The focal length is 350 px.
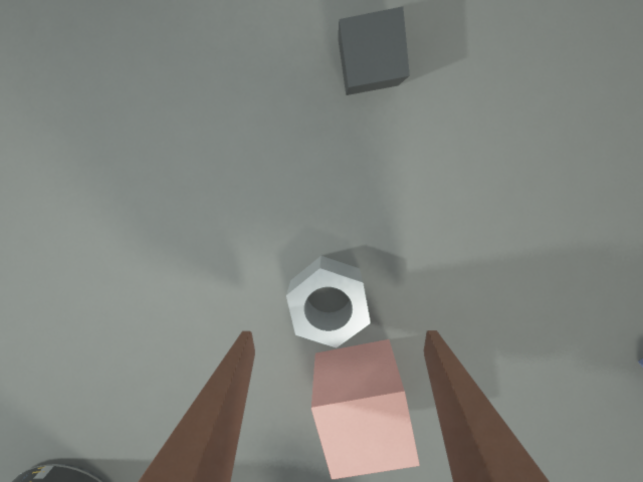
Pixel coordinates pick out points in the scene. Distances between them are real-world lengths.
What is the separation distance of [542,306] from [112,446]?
23.3 centimetres

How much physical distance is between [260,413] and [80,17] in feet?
0.629

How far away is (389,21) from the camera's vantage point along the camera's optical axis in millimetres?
112

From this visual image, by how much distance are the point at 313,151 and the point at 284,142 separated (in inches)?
0.50

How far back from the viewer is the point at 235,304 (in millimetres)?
164

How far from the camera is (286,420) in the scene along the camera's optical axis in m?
0.181

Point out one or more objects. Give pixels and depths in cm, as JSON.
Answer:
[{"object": "cube", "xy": [373, 50], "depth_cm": 11.5}, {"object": "block", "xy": [362, 411], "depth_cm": 13.5}, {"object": "nut", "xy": [322, 321], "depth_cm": 15.4}]

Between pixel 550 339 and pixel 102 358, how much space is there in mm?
219

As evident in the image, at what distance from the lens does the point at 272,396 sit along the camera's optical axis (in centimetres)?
17.7

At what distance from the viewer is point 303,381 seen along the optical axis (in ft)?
0.572

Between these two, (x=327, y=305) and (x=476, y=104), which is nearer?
(x=476, y=104)

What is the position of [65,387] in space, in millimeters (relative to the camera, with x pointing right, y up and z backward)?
(-132, -76, -179)

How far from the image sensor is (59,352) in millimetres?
174

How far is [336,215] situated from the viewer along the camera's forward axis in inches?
5.95

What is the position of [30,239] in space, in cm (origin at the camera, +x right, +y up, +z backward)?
(-13.3, 0.1, -15.8)

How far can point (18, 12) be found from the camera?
0.133 meters

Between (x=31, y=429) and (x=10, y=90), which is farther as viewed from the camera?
(x=31, y=429)
